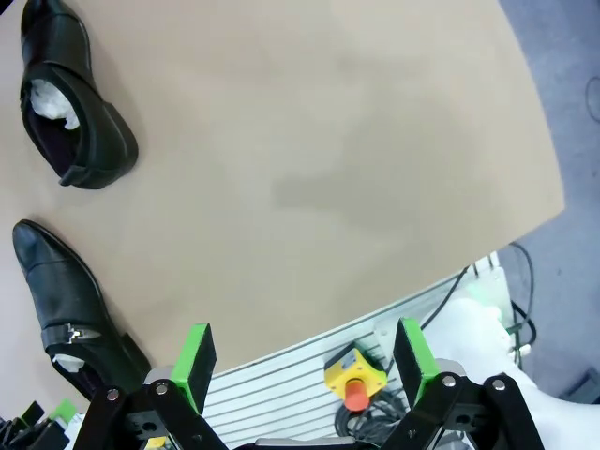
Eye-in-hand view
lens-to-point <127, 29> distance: 28.4 cm.
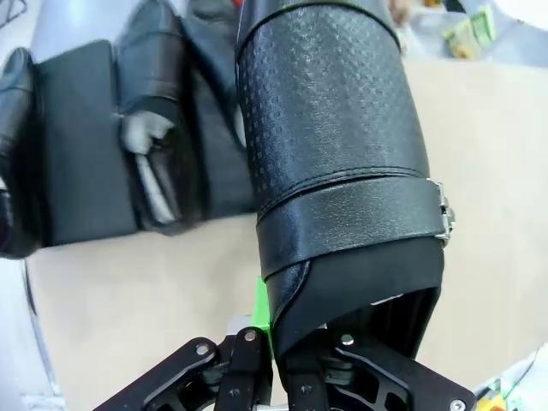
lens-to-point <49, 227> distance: 33.7 cm.
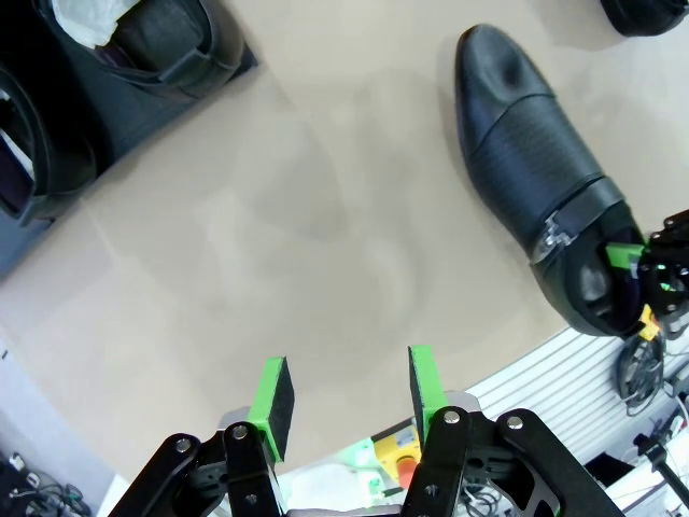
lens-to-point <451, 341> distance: 40.0 cm.
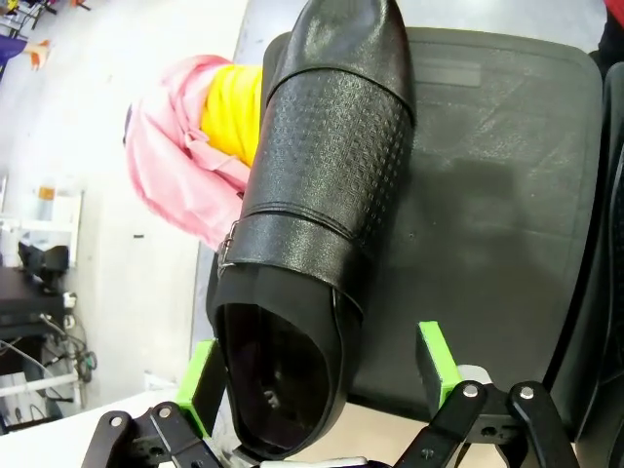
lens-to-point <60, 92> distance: 216.3 cm.
